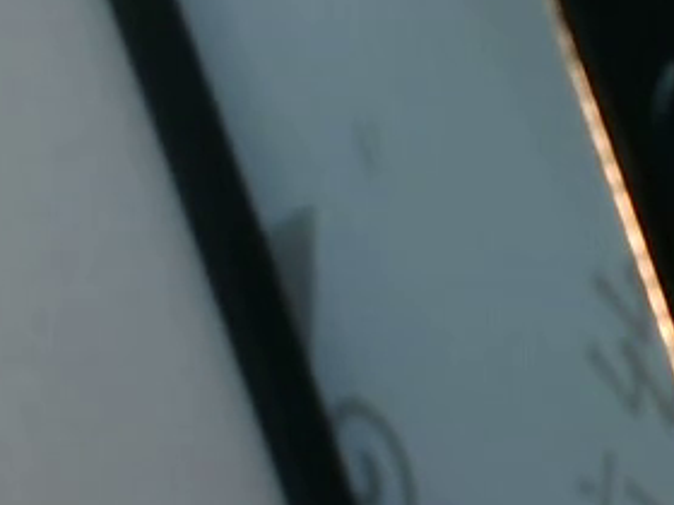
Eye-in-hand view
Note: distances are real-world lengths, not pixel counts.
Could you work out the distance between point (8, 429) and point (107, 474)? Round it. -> 0.01 metres
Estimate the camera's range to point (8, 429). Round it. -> 0.12 metres
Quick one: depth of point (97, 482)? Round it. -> 0.12 metres
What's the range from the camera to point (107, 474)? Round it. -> 0.13 metres
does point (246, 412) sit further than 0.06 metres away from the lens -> yes
